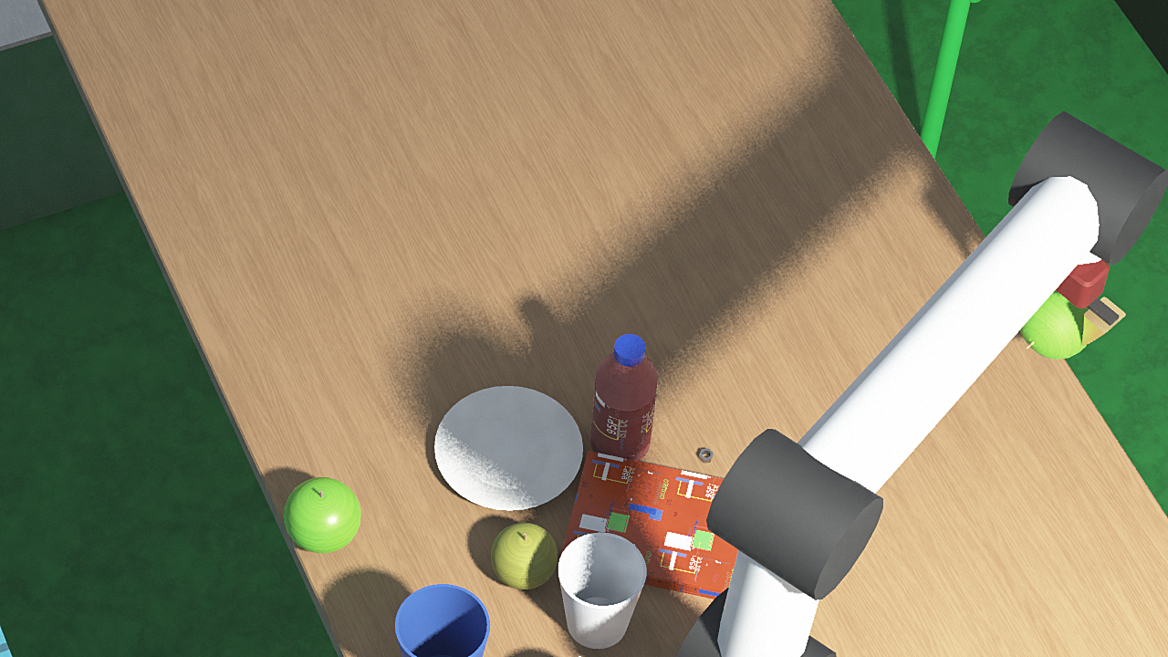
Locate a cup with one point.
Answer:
[600,588]

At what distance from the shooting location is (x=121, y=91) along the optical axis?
3.31 metres

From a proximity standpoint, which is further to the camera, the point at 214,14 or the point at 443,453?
the point at 214,14

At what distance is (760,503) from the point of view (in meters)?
2.53

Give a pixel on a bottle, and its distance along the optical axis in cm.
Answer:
(624, 401), 296.7 cm

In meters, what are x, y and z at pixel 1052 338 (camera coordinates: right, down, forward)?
(0.465, 0.010, 3.012)

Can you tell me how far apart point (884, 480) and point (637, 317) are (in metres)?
0.62

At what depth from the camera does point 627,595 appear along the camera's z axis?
9.632ft

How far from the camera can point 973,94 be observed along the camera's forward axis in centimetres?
453.7

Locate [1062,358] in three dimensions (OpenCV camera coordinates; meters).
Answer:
(0.478, 0.030, 3.036)

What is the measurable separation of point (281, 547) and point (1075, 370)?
3.730ft

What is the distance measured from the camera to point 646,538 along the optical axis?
9.822ft

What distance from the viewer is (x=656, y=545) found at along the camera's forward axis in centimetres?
299.0

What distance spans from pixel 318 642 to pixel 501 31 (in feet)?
3.15

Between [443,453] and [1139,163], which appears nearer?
[1139,163]

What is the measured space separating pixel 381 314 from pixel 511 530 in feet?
1.08

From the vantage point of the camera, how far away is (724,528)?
255.6cm

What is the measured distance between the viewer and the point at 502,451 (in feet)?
10.04
